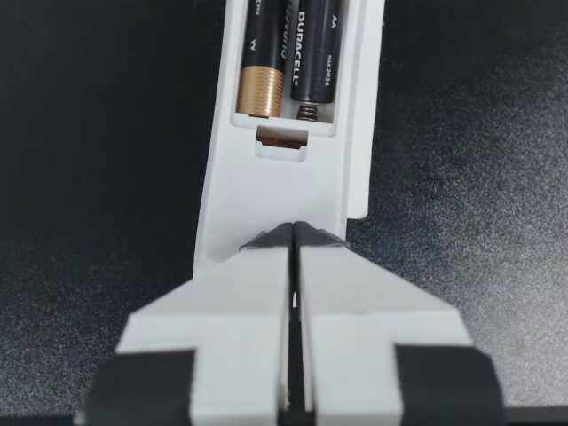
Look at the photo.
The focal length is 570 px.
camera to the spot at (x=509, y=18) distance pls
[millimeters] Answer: 198 mm
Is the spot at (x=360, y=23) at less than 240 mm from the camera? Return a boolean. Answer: true
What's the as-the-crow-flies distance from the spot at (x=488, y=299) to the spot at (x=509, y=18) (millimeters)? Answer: 98 mm
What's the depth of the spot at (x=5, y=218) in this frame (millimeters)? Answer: 188 mm
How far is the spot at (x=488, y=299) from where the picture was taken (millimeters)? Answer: 190 mm
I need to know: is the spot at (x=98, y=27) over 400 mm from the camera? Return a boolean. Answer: false
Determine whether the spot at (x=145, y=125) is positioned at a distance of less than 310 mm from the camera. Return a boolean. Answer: true
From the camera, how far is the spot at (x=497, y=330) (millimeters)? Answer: 190 mm
